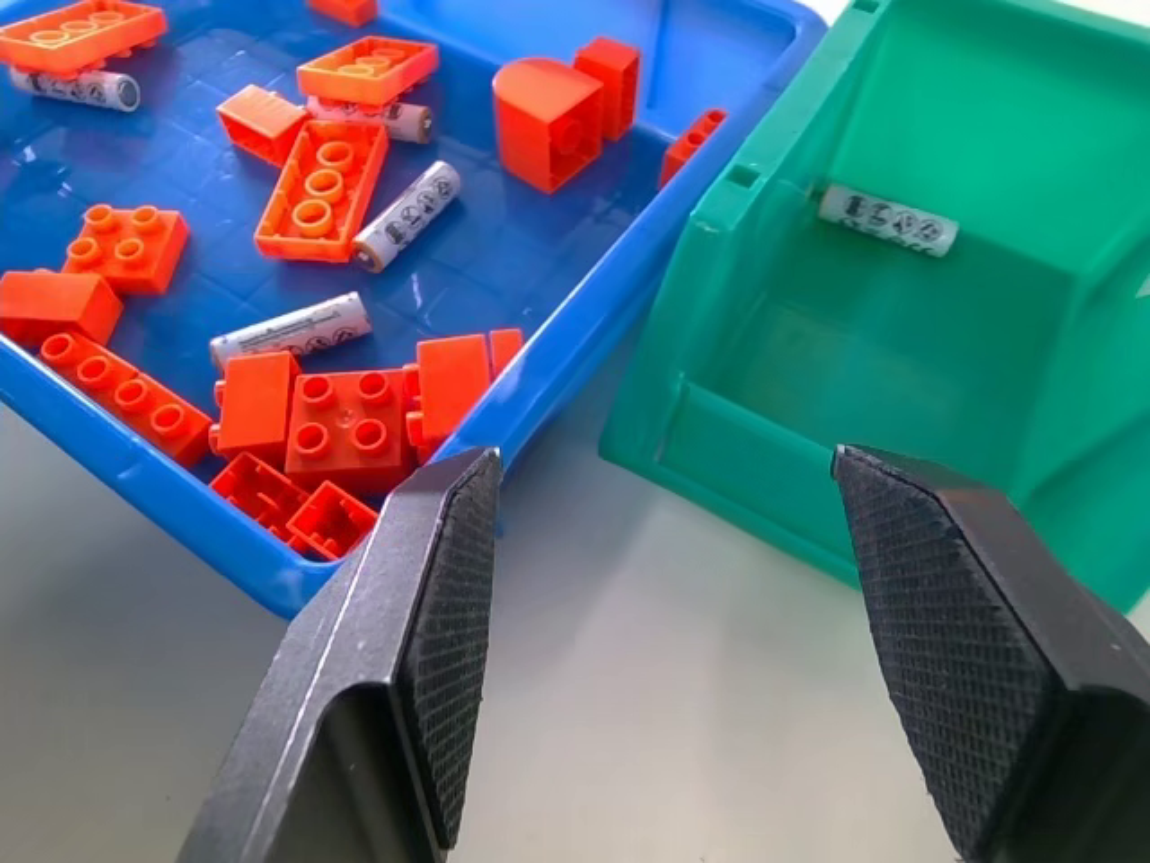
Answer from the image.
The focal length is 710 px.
one word, left or right: which side of the silver-grey battery is the orange brick at 133,247 on in the picture?
left
Is the orange brick at 133,247 narrow enough to fit between gripper fingers that open to 8.1 centimeters? Reply YES or NO.
YES
